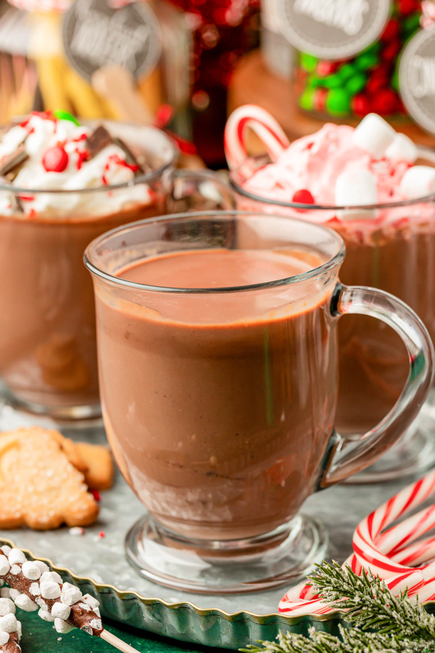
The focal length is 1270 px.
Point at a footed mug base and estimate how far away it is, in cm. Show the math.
Pixel: (225, 558)
Opposite edges: (127, 558), (324, 554)
Apparent size = √((324 − 127)² + (558 − 554)²) = 197 px
Real size ≈ 7.0 cm
Depth = focal length × real size ÷ apparent size = 1270 × 7.0 ÷ 197 = 45.1 cm
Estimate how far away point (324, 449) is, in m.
0.452
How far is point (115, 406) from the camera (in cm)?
44.5
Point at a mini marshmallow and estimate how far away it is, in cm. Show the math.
Pixel: (356, 193)
Opposite edges: (356, 169), (356, 219)
Apparent size = 219 − 169 = 50 px
Real size ≈ 1.9 cm
Depth = focal length × real size ÷ apparent size = 1270 × 1.9 ÷ 50 = 48.3 cm
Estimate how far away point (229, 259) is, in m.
0.464
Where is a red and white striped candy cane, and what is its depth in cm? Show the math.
Pixel: (259, 128)
Opposite edges: (223, 140), (280, 127)
Apparent size = √((280 − 223)² + (140 − 127)²) = 58 px
Real size ≈ 2.6 cm
Depth = focal length × real size ÷ apparent size = 1270 × 2.6 ÷ 58 = 56.9 cm
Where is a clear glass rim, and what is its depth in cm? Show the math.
Pixel: (214, 290)
Opposite edges: (83, 255), (344, 251)
Apparent size = √((344 − 83)² + (255 − 251)²) = 261 px
Real size ≈ 8.8 cm
Depth = focal length × real size ÷ apparent size = 1270 × 8.8 ÷ 261 = 42.8 cm
